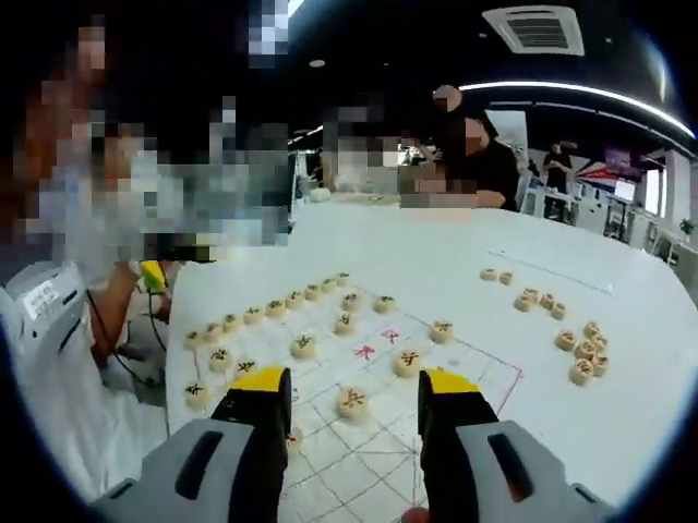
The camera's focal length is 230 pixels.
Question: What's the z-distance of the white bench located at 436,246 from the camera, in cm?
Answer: Close to 47.8 centimetres.

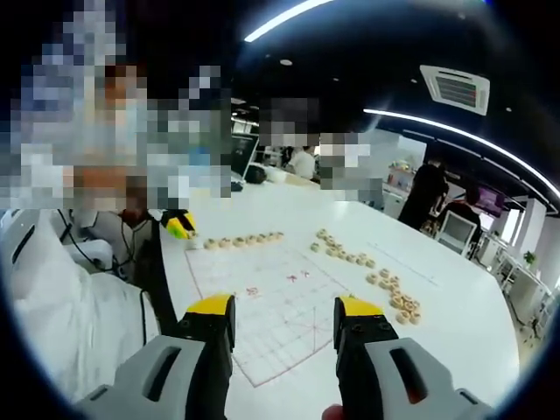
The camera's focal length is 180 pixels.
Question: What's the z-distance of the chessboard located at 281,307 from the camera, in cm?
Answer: Close to 25.7 centimetres.

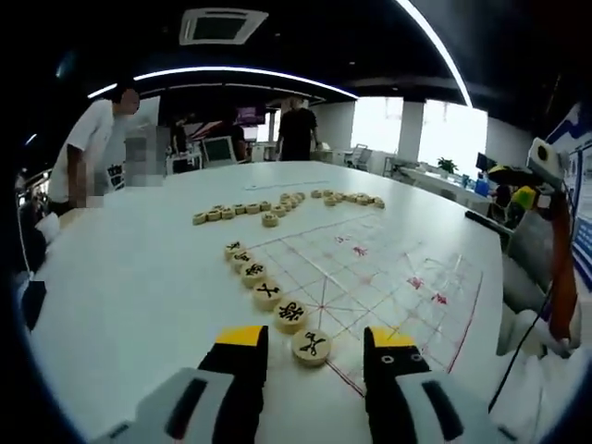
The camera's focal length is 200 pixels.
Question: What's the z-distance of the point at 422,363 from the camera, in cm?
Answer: Close to 6.2 centimetres.

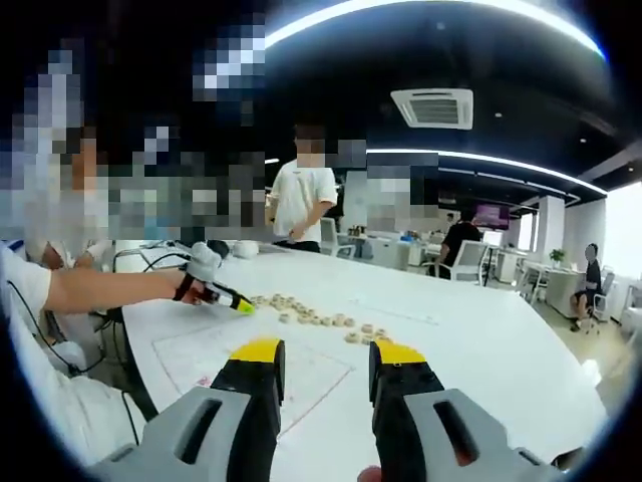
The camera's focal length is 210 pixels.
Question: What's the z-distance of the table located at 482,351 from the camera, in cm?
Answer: Close to 33.0 centimetres.

